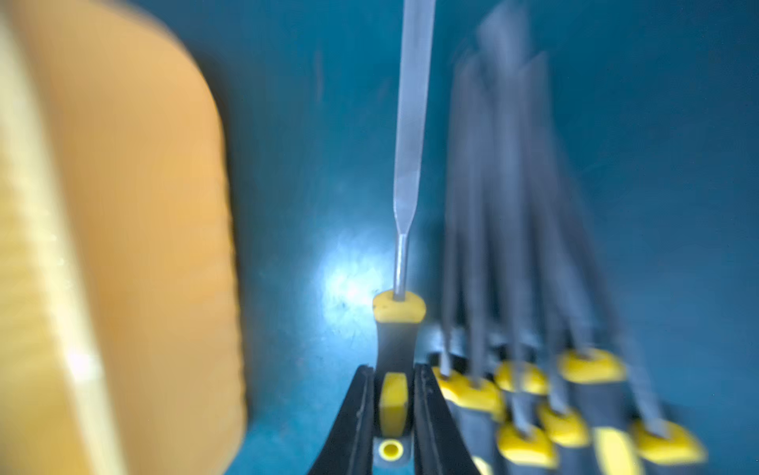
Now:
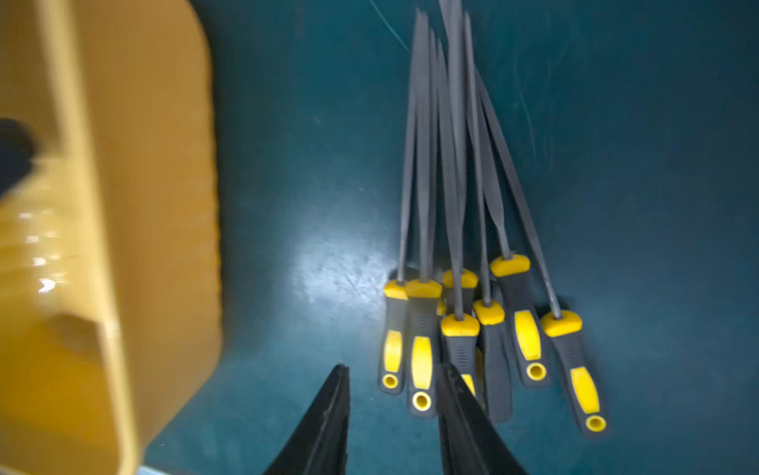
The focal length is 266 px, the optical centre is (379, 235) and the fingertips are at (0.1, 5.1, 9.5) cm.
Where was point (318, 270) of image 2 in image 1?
[346, 349]
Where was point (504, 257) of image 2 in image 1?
[581, 354]
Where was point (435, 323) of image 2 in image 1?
[490, 436]
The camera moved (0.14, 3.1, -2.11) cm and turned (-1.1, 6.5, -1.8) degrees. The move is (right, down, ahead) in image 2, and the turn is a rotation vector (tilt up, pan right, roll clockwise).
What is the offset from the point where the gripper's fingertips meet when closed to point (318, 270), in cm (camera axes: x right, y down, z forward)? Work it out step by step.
In image 1: (346, 349)
Lens distortion: small
Without the rotation = (346, 349) rotated by (1.1, -6.5, 1.8) degrees = (312, 344)
Parallax in y = 344 - 270 = 74 px
Pixels from centre = 344 - 235 = 109 px
Depth = (focal length × move down - pixels from centre × move ahead) / parallax = (266 × 3.1 - 109 × (-2.11)) / 74 = (824.6 - (-229.99)) / 74 = 1054.59 / 74 = 14.3 cm
Right of the camera = (x - centre x) × depth / focal length = (318 - 379) × 14.3 / 266 = -3.3 cm
Down from the camera = (y - centre y) × depth / focal length = (270 - 235) × 14.3 / 266 = 1.9 cm
Offset = (right, down, depth) - fingertips = (-3.3, 1.9, 14.3) - (0.1, 5.1, 9.5) = (-3.4, -3.2, 4.8) cm
Between the fingers? no
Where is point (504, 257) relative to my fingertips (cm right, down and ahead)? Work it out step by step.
In image 1: (581, 354)
Lens distortion: small
Without the rotation = (581, 354) rotated by (1.1, -6.5, 1.8) degrees = (532, 345)
Parallax in y = 345 - 257 = 88 px
Pixels from centre = 345 - 235 = 110 px
Depth = (focal length × move down - pixels from centre × move ahead) / parallax = (266 × 3.1 - 110 × (-2.11)) / 88 = (824.6 - (-232.1)) / 88 = 1056.7 / 88 = 12.0 cm
Right of the camera = (x - centre x) × depth / focal length = (504 - 379) × 12.0 / 266 = 5.6 cm
Down from the camera = (y - centre y) × depth / focal length = (257 - 235) × 12.0 / 266 = 1.0 cm
Offset = (right, down, depth) - fingertips = (5.6, 1.0, 12.0) - (0.1, 5.1, 9.5) = (5.5, -4.1, 2.5) cm
Between the fingers? no
